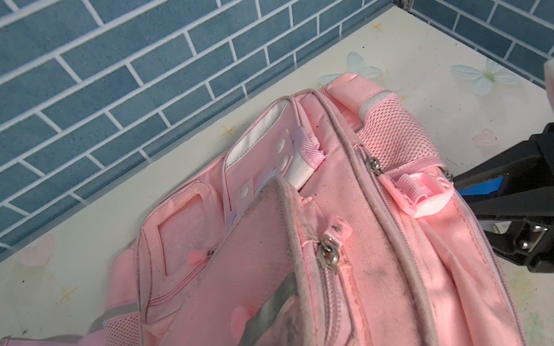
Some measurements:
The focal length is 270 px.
Quick sanity check: pixel x=12, y=90 more than 20 in out from the camera? True or false?
=> False
how far behind pixel x=6, y=319, depth-wise, is pixel x=88, y=182? In inches, please. Number only.
=> 3.9
Find the distance between pixel x=251, y=80 and the camera. In inches, please. Number only.
=> 22.3
